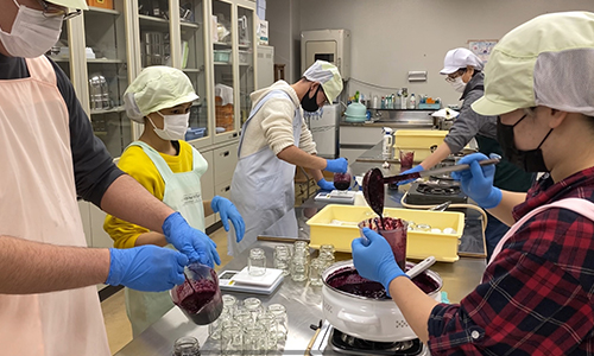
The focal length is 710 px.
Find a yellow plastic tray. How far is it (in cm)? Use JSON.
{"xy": [412, 240], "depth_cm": 199.5}
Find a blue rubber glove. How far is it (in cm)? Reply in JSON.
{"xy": [146, 268], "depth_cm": 150.9}
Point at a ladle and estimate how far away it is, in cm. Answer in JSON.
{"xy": [379, 182], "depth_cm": 185.3}
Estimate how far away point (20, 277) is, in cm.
133.6
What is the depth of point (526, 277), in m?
1.247
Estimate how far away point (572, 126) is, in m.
1.312
